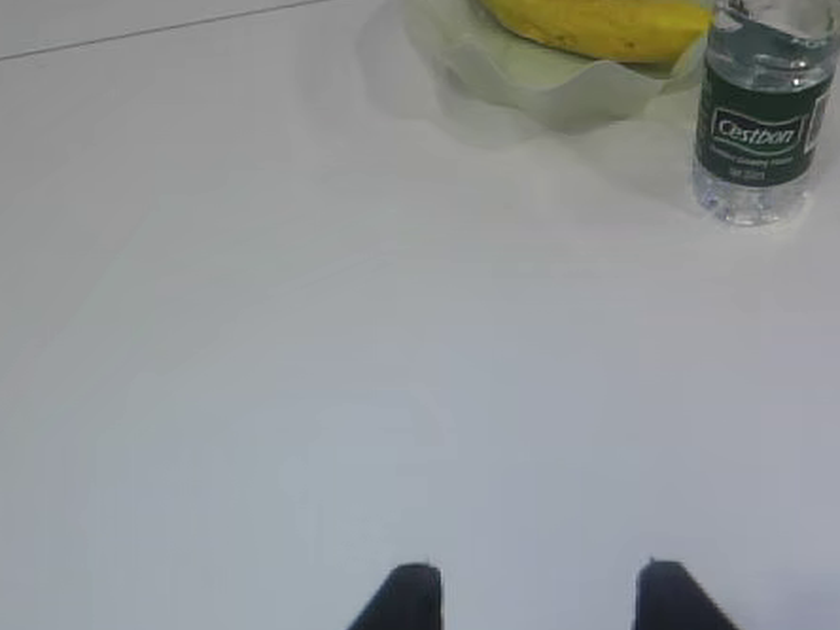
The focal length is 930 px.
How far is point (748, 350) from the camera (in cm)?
43.0
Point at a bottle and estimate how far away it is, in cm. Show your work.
Location: (776, 33)
Edge pixels: (704, 76), (825, 99)
Apparent size = √((825 - 704)² + (99 - 76)²) = 123 px
Actual size ≈ 5.6 cm
Distance = focal length · actual size / apparent size = 930 · 5.6 / 123 = 42.3 cm
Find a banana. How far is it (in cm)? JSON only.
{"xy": [532, 0], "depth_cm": 57.7}
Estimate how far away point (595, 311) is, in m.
0.451
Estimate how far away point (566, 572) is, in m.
0.365
